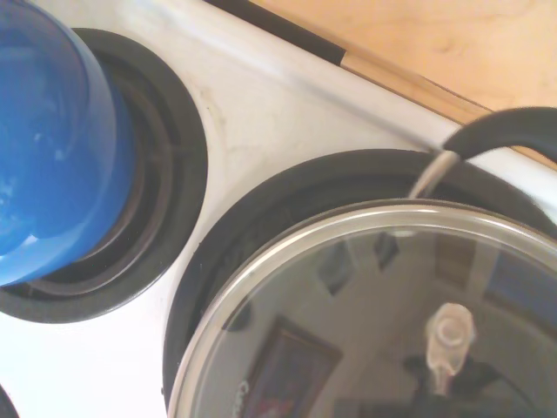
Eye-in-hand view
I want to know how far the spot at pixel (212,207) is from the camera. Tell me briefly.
Maybe 33.1 cm.
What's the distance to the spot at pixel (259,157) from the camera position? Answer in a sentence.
The spot at pixel (259,157) sits about 33.2 cm away.
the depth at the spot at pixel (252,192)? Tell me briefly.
31.2 cm or so.
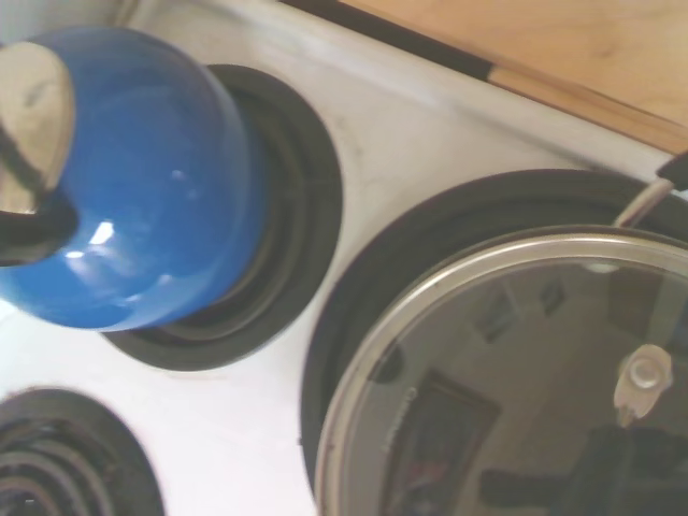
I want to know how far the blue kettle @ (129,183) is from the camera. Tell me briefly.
Maybe 27.6 cm.
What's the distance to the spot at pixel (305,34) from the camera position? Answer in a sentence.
The spot at pixel (305,34) sits about 40.3 cm away.
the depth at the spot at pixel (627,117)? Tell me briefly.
34.2 cm or so.
